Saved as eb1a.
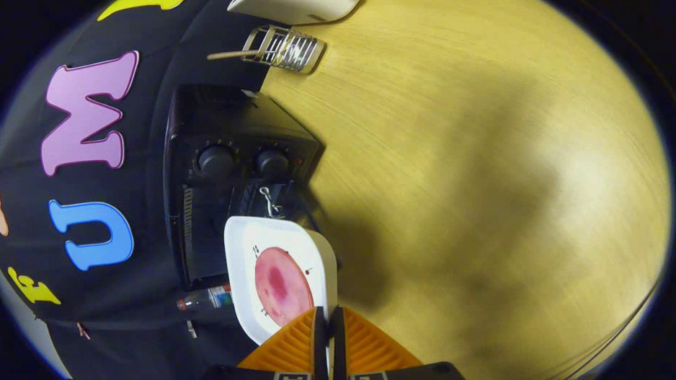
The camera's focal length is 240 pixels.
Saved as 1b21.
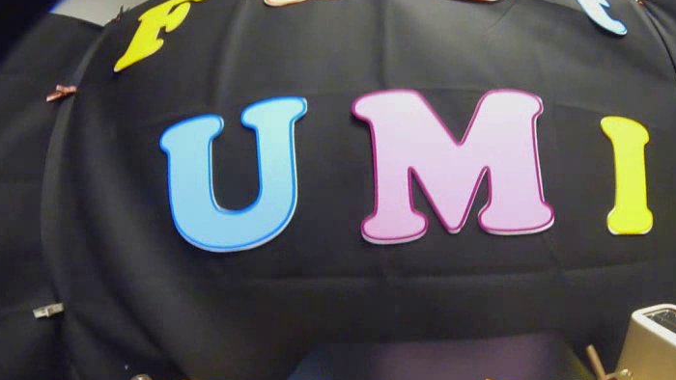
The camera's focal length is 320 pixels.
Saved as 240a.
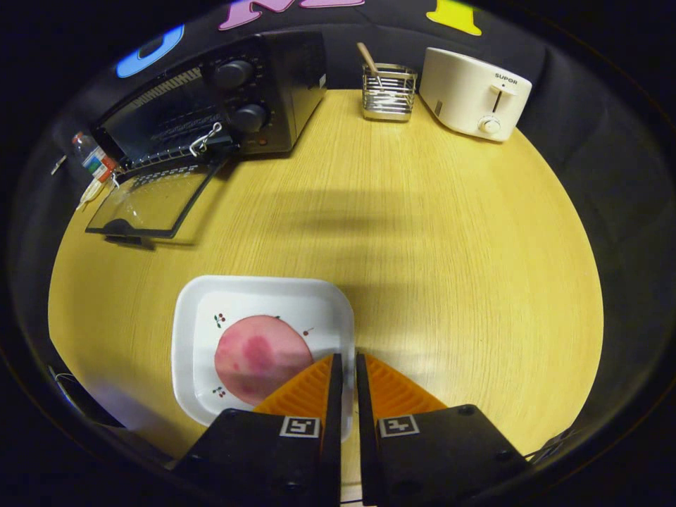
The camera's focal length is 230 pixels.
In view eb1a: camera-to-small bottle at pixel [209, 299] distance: 42.8 cm
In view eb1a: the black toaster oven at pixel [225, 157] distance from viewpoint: 21.3 cm
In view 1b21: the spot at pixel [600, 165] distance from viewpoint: 47.6 cm
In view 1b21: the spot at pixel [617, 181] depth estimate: 46.5 cm
